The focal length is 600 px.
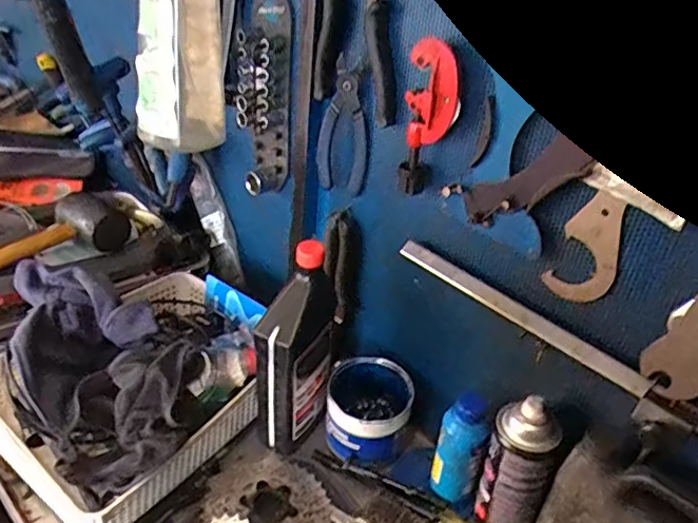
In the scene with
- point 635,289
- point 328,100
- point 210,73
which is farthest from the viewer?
point 328,100

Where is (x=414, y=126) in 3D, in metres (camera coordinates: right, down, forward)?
(0.064, -0.132, 0.583)

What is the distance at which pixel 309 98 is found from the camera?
0.69 metres

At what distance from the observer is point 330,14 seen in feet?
2.07

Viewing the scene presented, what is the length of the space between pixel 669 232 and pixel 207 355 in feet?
1.62

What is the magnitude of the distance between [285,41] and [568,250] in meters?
0.40

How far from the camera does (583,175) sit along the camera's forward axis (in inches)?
19.89

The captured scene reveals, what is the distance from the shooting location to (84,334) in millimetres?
718

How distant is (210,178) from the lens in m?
0.93

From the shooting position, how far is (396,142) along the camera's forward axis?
2.085 ft

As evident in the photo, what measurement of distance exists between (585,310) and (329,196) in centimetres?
32.8

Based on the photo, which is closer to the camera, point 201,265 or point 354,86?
point 354,86

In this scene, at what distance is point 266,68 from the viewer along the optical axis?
2.336 feet

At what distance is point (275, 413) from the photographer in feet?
2.29

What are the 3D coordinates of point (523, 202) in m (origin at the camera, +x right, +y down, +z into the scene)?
(0.158, -0.053, 0.545)

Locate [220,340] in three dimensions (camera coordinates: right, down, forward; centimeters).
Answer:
(-16.7, 10.2, 78.3)

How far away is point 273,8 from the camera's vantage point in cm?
70.5

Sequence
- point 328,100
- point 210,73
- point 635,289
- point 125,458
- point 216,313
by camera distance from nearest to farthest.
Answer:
point 210,73
point 635,289
point 125,458
point 328,100
point 216,313

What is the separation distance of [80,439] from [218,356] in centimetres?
17.3

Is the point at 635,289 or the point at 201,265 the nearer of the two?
the point at 635,289

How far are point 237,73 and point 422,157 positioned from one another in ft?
0.94

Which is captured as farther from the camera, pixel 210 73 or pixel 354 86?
pixel 354 86

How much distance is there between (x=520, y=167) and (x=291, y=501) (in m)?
0.43
